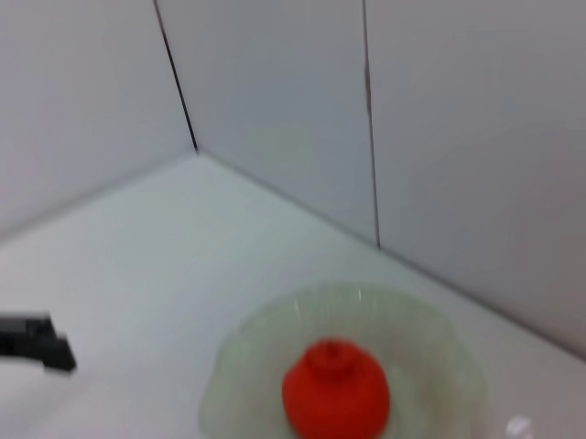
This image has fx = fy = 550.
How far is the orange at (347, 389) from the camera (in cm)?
44.1
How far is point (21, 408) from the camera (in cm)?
52.6
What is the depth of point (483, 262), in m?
0.52
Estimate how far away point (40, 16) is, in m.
0.69
